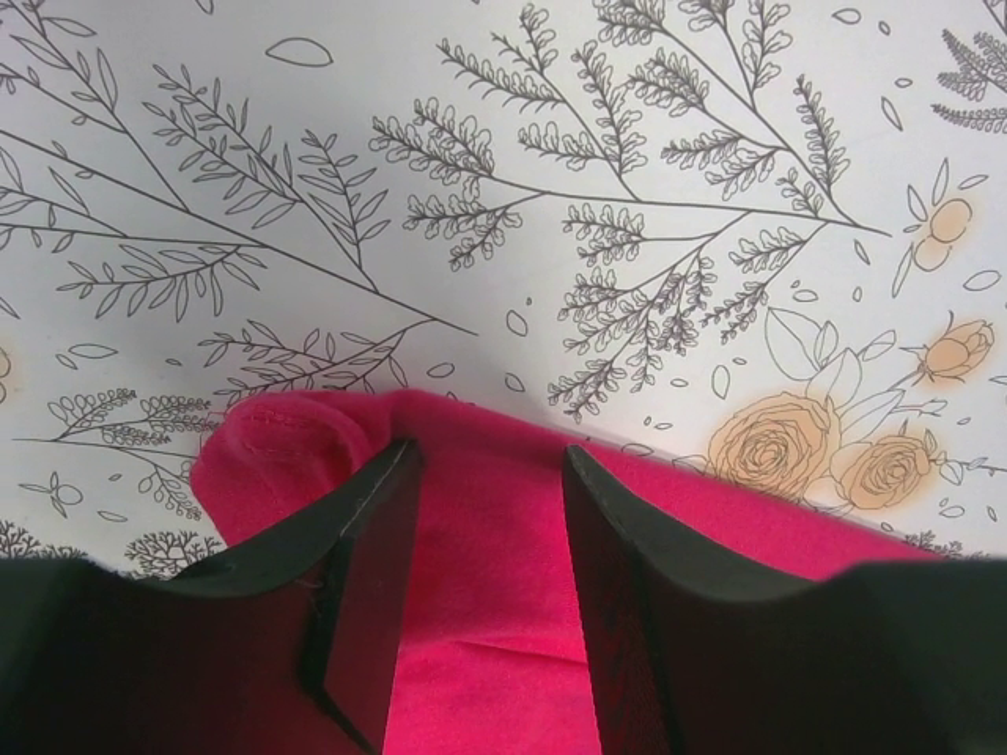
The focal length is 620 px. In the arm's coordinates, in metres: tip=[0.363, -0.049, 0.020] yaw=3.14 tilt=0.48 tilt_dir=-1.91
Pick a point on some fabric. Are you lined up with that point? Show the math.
Fabric: pixel (491, 677)
Going straight down, the gripper lands at: (484, 454)
Offset right in the image ≈ 0.001 m
Offset up in the image ≈ -0.070 m
Image right, in the arm's axes = (cos(yaw), sin(yaw)) = (cos(3.14), sin(3.14)) = (-1.000, 0.002)
Image up, in the arm's axes = (-sin(yaw), cos(yaw)) = (-0.002, -1.000)
Move = offset right · image right + offset up · image up = 0.001 · (-1.000, 0.002) + (-0.070) · (-0.002, -1.000) = (-0.001, 0.070) m
New position = tip + move = (0.363, -0.049) + (-0.001, 0.070) = (0.362, 0.021) m
Length of the move = √((-0.001)² + 0.070²) = 0.070 m
Lined up (within 0.02 m)? 0.070 ≥ 0.02, so no
